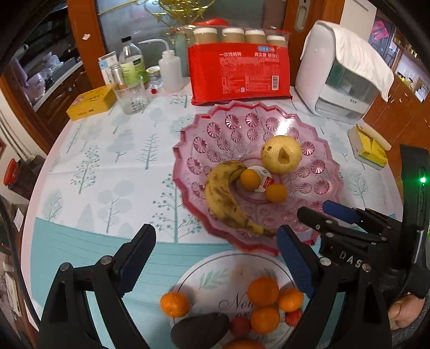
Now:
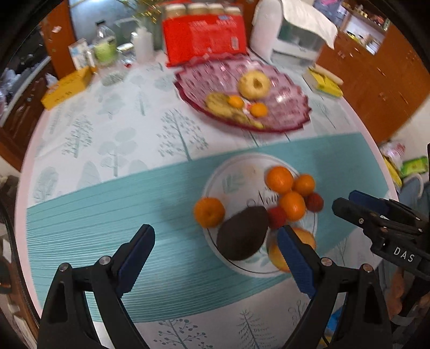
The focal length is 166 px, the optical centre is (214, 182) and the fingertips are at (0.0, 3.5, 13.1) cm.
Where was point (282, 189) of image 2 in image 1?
[260, 303]
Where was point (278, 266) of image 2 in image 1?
out of view
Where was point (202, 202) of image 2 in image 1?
[169, 296]
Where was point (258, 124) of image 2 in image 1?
[258, 227]
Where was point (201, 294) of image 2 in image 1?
out of view
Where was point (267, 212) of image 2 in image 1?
[229, 325]
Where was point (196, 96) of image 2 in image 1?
[202, 164]
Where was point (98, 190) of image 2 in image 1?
[91, 238]
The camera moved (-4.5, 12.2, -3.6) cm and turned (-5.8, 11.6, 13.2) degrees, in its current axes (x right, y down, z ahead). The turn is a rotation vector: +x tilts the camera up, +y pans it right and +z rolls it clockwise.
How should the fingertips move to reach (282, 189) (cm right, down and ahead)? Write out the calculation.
Match in image 1: (260, 303)
Lens distortion: too large to triangulate
Depth by eye: about 23.5 cm
Right of the camera: about 10.4 cm
Down from the camera: about 1.2 cm
From the fingertips = (right, down, depth) - fingertips = (10.4, 1.2, 23.5) - (0.0, 3.5, 13.1) = (10.4, -2.3, 10.4) cm
If I closed now, would that point be between the fingertips? no
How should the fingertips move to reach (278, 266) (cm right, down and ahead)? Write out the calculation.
Match in image 1: out of view, so can't triangulate
Depth by eye: about 18.5 cm
Right of the camera: about 8.5 cm
Down from the camera: about 11.1 cm
From the fingertips = (right, down, depth) - fingertips = (8.5, 11.1, 18.5) - (0.0, 3.5, 13.1) = (8.5, 7.6, 5.4) cm
If I closed now, would that point be between the fingertips? no
